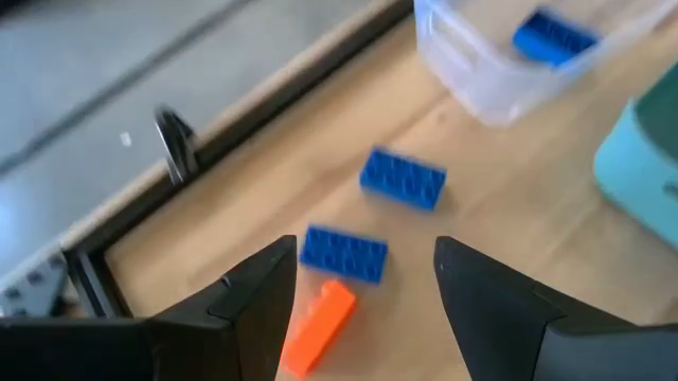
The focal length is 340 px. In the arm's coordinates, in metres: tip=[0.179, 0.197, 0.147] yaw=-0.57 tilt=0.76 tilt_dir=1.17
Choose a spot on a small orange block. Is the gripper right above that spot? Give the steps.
Small orange block: pixel (321, 327)
Going straight down, the gripper lands at: (388, 301)
Error right in the picture ~ -0.047 m
Error up in the picture ~ -0.019 m
Picture right, in the arm's axes = (cos(yaw), sin(yaw)) = (cos(-0.57), sin(-0.57)) = (0.842, -0.540)
Picture up, in the arm's axes = (-sin(yaw), cos(yaw)) = (0.540, 0.842)
Move = error right * picture right + error up * picture up = -0.047 * (0.842, -0.540) + (-0.019) * (0.540, 0.842) = (-0.050, 0.009) m
Goal = tip + move = (0.179, 0.197) + (-0.050, 0.009) = (0.129, 0.206) m
Length of the move = sqrt((-0.050)**2 + 0.009**2) = 0.051 m
Lined up (within 0.02 m)? 0.051 >= 0.02, so no
